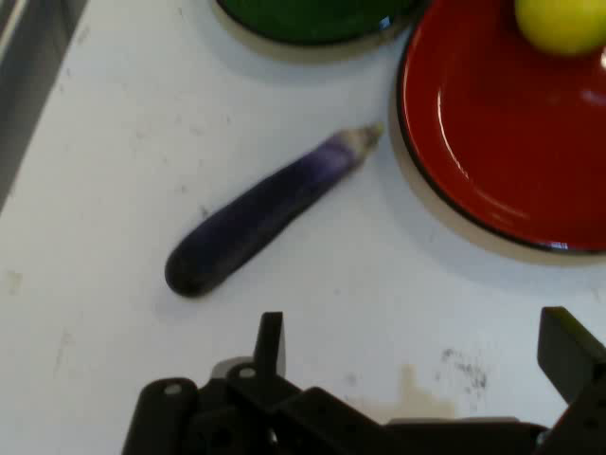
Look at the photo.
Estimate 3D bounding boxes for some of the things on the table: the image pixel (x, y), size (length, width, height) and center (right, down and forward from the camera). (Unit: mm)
purple eggplant: [233, 235]; [198, 38, 39]; [-21, -15, 446] mm

